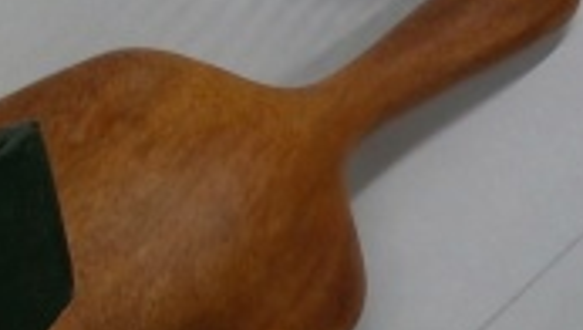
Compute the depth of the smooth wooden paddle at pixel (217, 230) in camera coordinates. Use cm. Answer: 13.9 centimeters.
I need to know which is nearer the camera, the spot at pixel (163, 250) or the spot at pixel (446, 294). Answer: The spot at pixel (163, 250).
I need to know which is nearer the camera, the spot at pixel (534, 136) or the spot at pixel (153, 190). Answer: The spot at pixel (153, 190).
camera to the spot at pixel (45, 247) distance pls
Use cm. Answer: 8.6 centimeters.
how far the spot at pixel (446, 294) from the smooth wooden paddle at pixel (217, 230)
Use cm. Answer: 7.0 centimeters.
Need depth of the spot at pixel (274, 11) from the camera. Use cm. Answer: 20.8 centimeters.
